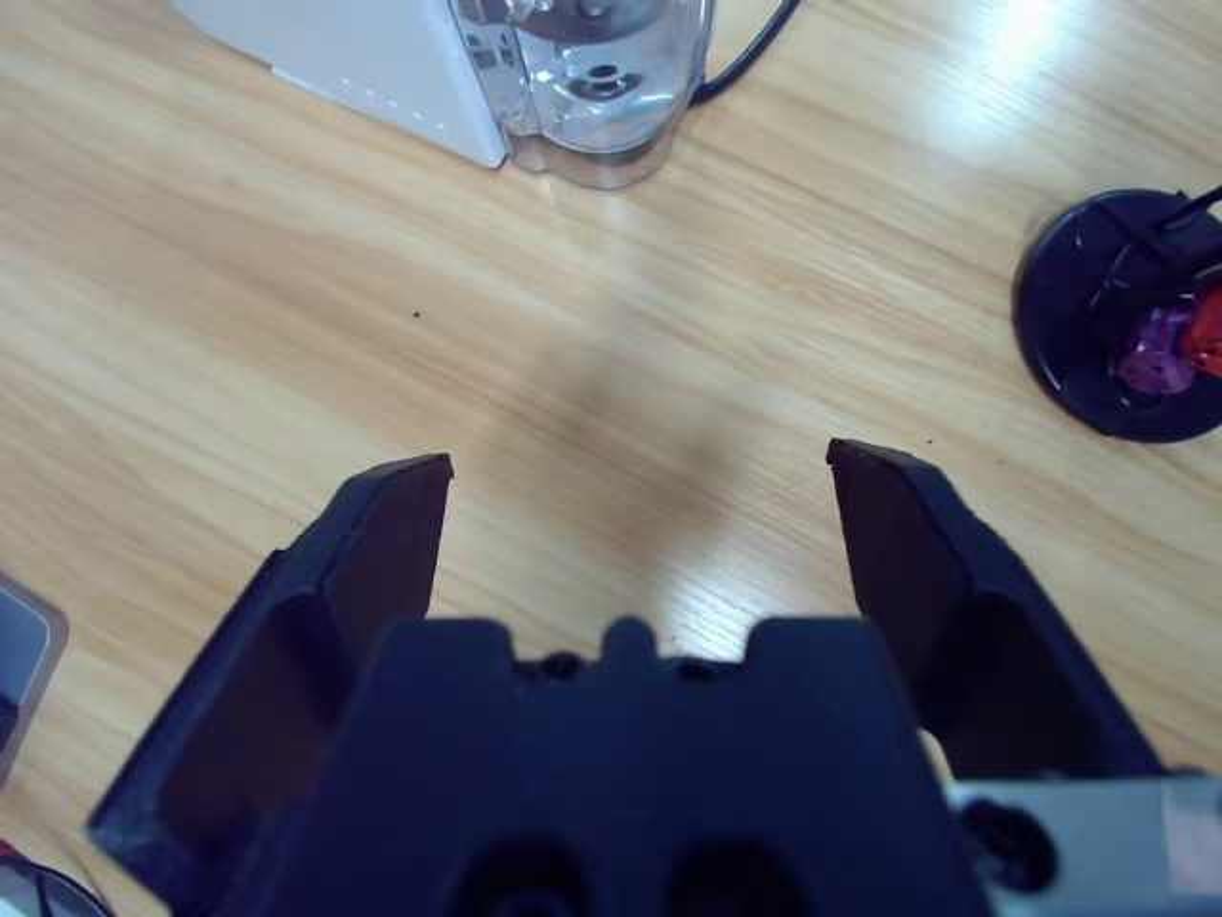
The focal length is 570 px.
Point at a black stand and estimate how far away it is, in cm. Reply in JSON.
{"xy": [1127, 253], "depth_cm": 23.5}
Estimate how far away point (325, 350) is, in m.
0.255
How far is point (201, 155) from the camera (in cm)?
26.5
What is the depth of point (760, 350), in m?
0.248
